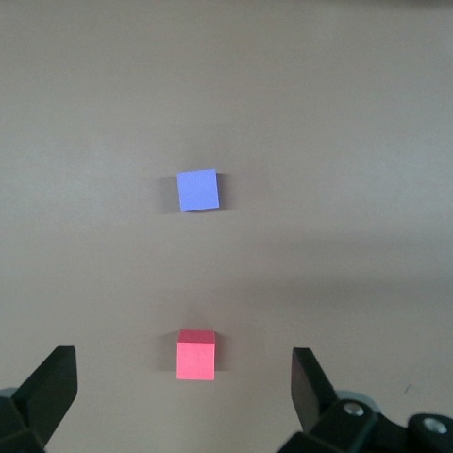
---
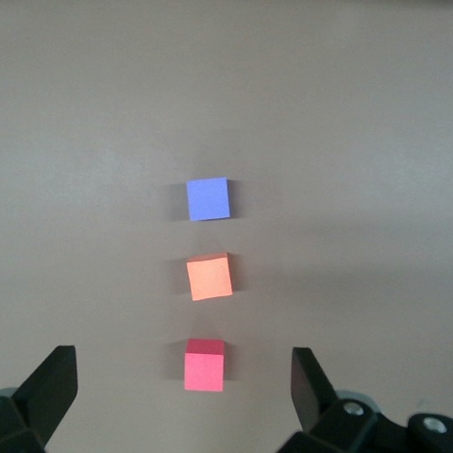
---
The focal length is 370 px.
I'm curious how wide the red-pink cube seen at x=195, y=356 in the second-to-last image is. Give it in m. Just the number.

0.062

